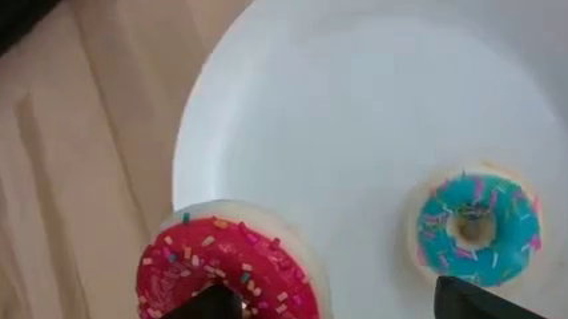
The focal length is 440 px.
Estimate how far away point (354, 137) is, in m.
0.20
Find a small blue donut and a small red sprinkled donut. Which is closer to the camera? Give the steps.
Small blue donut: pixel (475, 196), depth ≈ 16.0 cm
Small red sprinkled donut: pixel (224, 243), depth ≈ 9.2 cm
Compare the depths: 9.2 < 16.0
Answer: small red sprinkled donut
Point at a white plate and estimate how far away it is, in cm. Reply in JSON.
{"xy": [371, 87], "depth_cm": 20.0}
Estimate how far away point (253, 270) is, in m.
0.09
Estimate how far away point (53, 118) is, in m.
0.28
